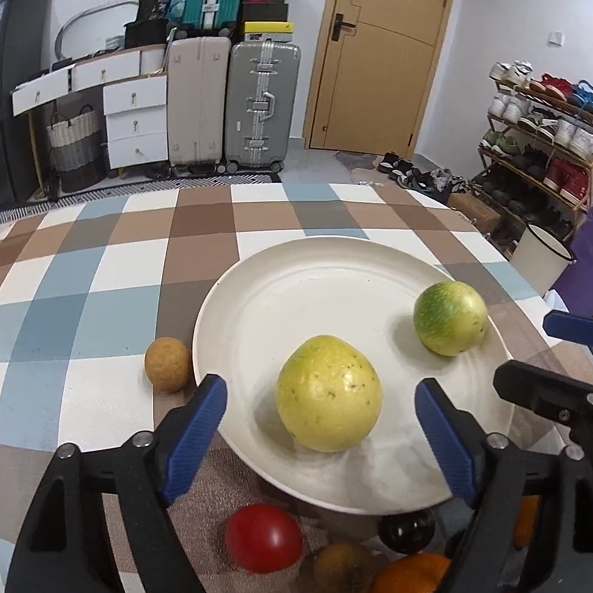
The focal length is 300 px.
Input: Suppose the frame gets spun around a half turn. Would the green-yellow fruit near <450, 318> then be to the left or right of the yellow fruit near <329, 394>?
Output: left
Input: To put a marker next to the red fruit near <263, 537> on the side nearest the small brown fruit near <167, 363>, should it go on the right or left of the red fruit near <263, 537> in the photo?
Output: left
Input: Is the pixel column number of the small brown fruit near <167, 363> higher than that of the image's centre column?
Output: no
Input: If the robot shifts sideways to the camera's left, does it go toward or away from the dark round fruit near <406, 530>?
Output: away from
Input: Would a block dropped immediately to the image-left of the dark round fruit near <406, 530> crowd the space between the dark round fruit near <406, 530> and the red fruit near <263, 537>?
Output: yes
